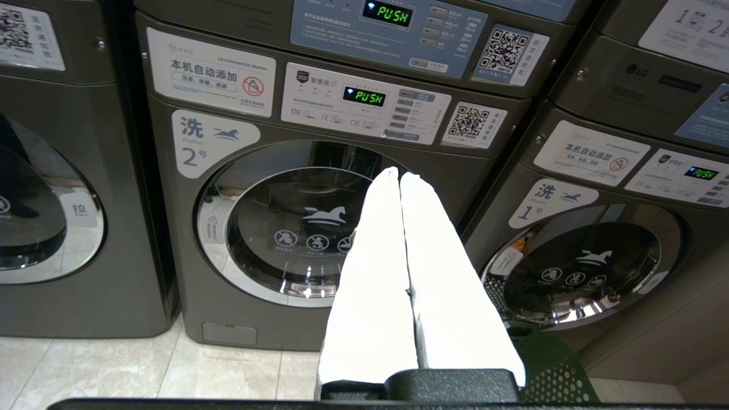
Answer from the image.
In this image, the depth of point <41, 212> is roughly 78.3 cm.
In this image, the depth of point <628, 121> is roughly 68.5 cm.
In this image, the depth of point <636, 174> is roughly 76.8 cm.
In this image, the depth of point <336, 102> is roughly 63.3 cm.
